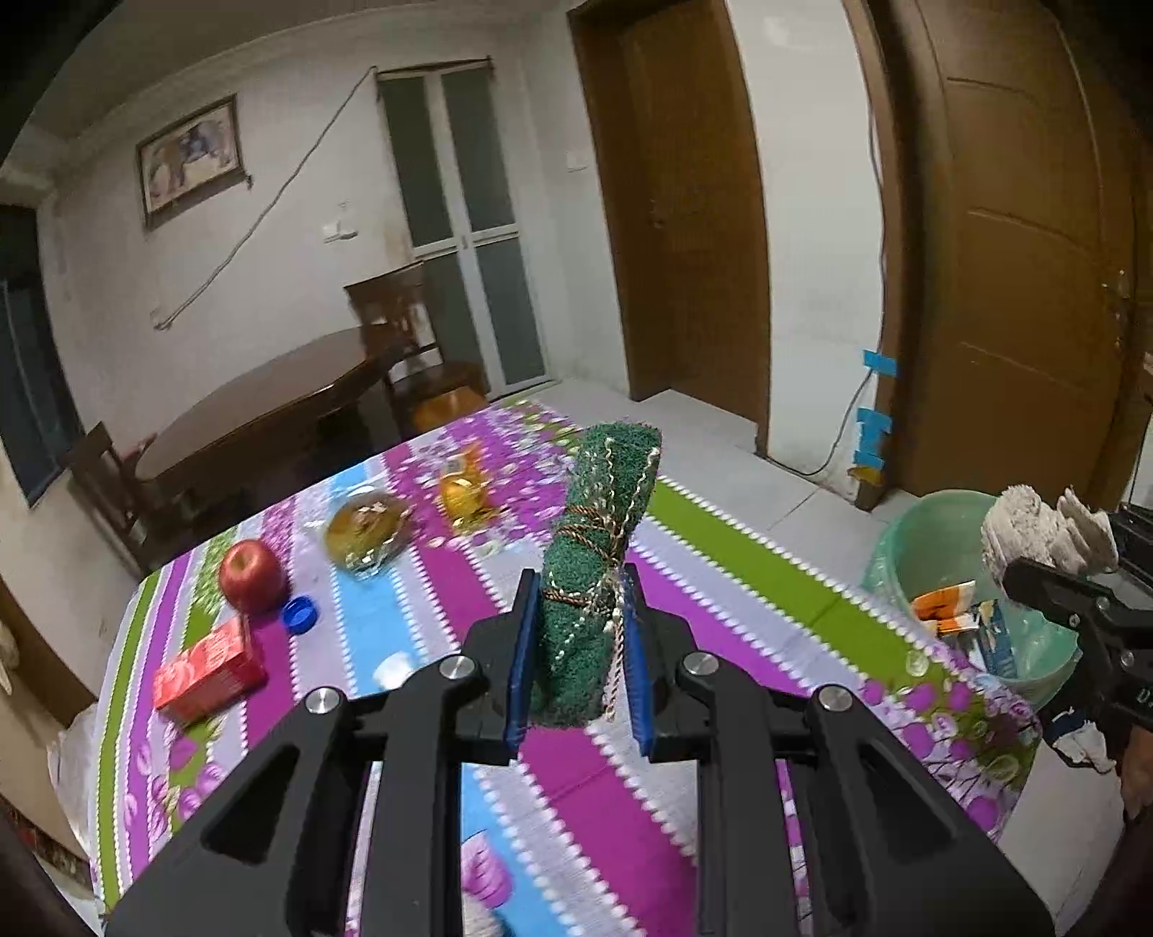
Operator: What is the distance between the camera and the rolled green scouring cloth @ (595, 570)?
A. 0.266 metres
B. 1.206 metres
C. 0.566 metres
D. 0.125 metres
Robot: D.
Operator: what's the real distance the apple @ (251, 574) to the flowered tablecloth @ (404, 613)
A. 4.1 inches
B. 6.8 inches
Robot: B.
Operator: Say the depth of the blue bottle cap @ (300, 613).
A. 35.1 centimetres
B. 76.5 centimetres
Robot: A.
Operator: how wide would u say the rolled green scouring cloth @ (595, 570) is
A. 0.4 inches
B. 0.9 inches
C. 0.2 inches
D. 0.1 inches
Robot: B.
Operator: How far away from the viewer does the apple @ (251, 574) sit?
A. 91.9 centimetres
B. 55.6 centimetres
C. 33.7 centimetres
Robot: C.
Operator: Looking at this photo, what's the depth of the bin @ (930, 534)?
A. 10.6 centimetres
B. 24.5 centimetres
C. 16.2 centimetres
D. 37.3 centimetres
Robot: D.
